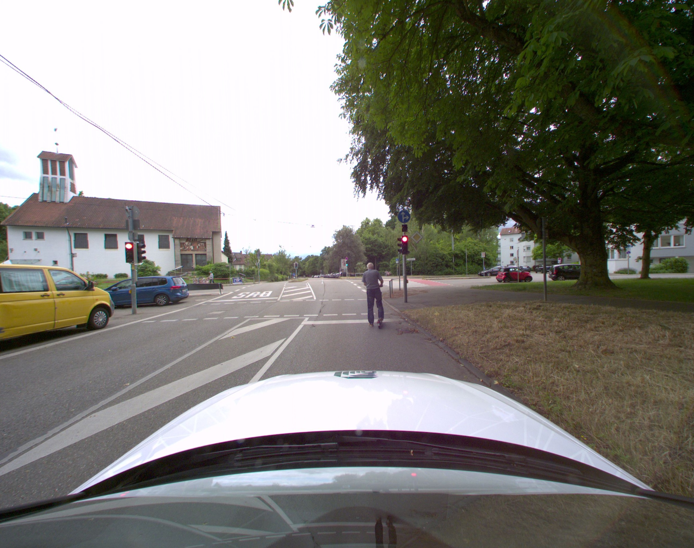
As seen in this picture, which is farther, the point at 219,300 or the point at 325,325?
the point at 219,300

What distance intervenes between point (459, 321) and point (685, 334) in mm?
3393

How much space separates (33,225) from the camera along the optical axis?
3500 cm

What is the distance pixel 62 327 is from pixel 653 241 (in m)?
24.4

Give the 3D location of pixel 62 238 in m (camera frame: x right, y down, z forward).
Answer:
(-40.92, -4.72, 36.72)

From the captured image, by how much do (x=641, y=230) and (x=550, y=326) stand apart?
15117 mm

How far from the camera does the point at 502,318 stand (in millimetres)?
6082

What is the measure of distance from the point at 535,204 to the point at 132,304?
21606 millimetres

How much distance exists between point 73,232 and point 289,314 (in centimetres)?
4725

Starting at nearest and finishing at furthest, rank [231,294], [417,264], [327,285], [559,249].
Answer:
[559,249]
[231,294]
[327,285]
[417,264]

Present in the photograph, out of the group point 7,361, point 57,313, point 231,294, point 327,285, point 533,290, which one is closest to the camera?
point 7,361

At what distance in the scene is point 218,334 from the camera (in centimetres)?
668

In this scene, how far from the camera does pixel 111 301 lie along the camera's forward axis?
8484 mm

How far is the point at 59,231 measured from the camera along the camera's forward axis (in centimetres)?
3658

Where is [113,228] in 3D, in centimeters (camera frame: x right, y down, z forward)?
(-3535, -639, 3858)

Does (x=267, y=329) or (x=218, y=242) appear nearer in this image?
(x=267, y=329)

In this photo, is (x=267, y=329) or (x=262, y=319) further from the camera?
(x=262, y=319)

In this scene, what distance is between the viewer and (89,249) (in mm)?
37975

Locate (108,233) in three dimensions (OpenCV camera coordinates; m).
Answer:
(-36.48, -5.69, 38.91)

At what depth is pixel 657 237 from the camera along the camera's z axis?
13.3 metres

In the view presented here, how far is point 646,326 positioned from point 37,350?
12.0 m

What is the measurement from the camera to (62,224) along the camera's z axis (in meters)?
36.4

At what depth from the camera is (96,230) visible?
38336mm
